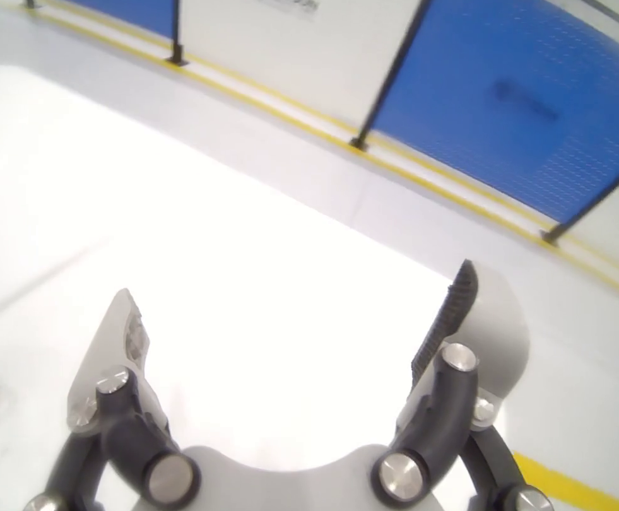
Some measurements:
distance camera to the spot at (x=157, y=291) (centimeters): 32.2
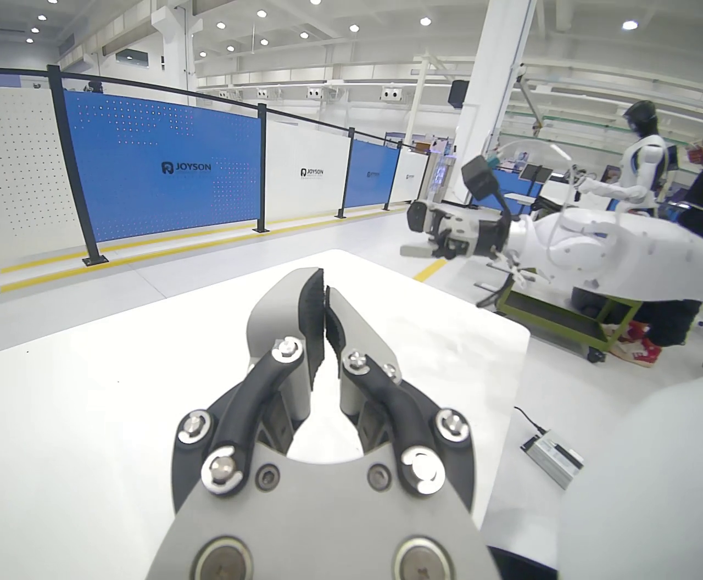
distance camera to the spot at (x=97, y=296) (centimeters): 143.4
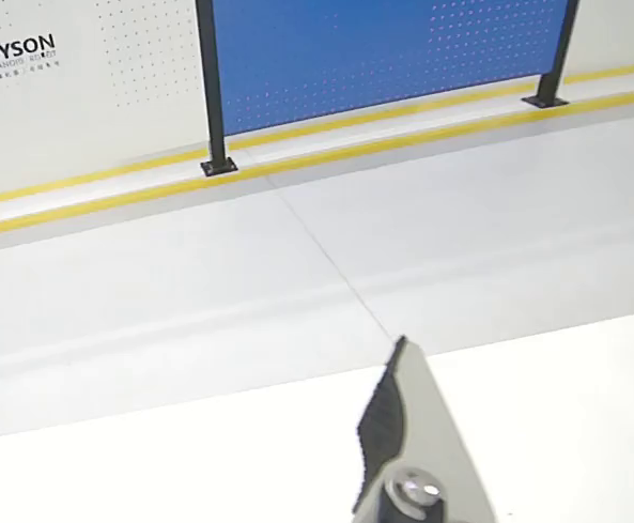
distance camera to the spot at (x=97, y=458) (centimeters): 39.2
